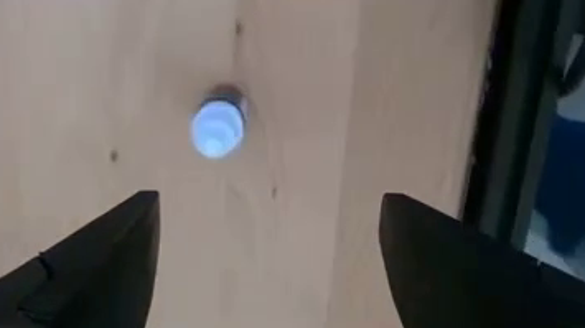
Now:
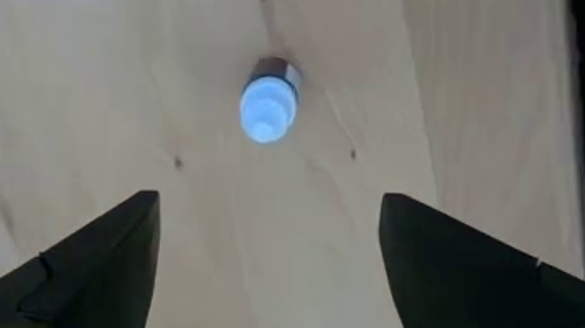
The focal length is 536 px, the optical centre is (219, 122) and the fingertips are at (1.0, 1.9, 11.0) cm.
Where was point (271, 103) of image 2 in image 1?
[223, 124]
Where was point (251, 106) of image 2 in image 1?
[204, 123]
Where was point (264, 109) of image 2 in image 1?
[216, 128]
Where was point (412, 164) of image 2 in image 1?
[322, 213]
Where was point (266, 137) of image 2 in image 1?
[214, 153]
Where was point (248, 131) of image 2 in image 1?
[197, 144]
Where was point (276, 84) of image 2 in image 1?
[230, 110]
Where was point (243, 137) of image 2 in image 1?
[188, 149]
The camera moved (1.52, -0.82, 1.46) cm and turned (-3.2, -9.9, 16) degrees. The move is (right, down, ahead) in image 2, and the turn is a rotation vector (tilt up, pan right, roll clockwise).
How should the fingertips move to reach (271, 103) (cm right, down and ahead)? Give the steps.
Same point in image 1: (223, 124)
Lens distortion: small
Without the rotation = (223, 124) rotated by (3.2, 9.9, -16) degrees = (312, 80)
Shift in x = 312 − 271 = 41 px
Pixels from centre = 312 − 219 = 93 px
Depth = (focal length × move right − pixels from centre × move ahead) / shift = (536 × 1.52 − 93 × 1.46) / 41 = (814.72 − 135.78) / 41 = 678.94 / 41 = 16.6 cm
Right of the camera = (x − centre x) × depth / focal length = (271 − 219) × 16.6 / 536 = 1.6 cm
Down from the camera = (y − centre y) × depth / focal length = (103 − 122) × 16.6 / 536 = -0.6 cm
From the fingertips = (right, down, depth) − fingertips = (1.6, -0.6, 16.6) − (1.0, 1.9, 11.0) = (0.6, -2.5, 5.6) cm
Is that point where the fingertips would close? no
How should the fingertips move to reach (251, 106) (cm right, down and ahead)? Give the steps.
Same point in image 1: (204, 123)
Lens distortion: small
Without the rotation = (204, 123) rotated by (3.2, 9.9, -16) degrees = (293, 84)
Shift in x = 293 − 251 = 42 px
Pixels from centre = 293 − 219 = 74 px
Depth = (focal length × move right − pixels from centre × move ahead) / shift = (536 × 1.52 − 74 × 1.46) / 42 = (814.72 − 108.04) / 42 = 706.68 / 42 = 16.8 cm
Right of the camera = (x − centre x) × depth / focal length = (251 − 219) × 16.8 / 536 = 1.0 cm
Down from the camera = (y − centre y) × depth / focal length = (106 − 122) × 16.8 / 536 = -0.5 cm
From the fingertips = (right, down, depth) − fingertips = (1.0, -0.5, 16.8) − (1.0, 1.9, 11.0) = (0.0, -2.4, 5.8) cm
Is that point where the fingertips would close? no
